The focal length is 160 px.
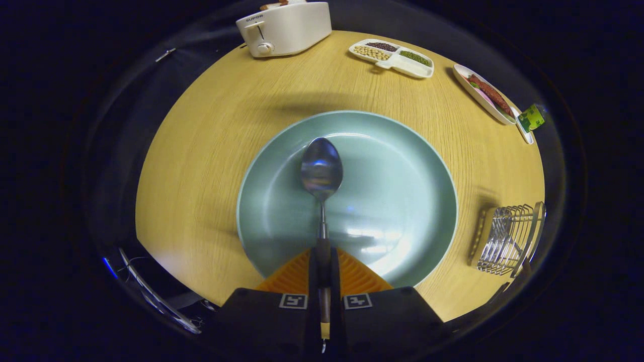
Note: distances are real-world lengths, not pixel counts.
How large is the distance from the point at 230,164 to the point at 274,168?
0.070 metres

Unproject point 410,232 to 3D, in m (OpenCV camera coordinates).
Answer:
(0.080, 0.050, 0.139)

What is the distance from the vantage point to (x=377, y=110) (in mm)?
175

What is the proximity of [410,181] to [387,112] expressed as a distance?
102 millimetres

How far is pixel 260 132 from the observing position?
0.179 m

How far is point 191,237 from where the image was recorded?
0.160 metres

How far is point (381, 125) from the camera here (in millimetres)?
151

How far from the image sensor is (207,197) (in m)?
0.168

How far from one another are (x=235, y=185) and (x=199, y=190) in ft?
0.210

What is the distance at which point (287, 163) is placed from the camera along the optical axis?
15.6 centimetres

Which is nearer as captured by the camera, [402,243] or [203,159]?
[402,243]

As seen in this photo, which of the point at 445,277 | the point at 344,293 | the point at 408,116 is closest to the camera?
the point at 344,293

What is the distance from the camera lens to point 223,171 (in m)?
0.173

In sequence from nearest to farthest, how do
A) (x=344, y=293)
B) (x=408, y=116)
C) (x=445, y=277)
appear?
(x=344, y=293) < (x=445, y=277) < (x=408, y=116)

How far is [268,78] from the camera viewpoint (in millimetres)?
199

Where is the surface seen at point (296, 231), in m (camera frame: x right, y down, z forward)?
(-0.028, 0.047, 0.148)

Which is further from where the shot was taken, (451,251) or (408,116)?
(408,116)

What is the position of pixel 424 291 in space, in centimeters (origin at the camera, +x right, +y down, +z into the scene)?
(11.1, 13.5, 12.4)

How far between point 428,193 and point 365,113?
0.110 meters

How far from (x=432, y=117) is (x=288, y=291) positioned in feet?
0.852

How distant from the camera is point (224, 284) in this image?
0.145m

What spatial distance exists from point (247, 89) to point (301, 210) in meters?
0.235

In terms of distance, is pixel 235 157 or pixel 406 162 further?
pixel 235 157
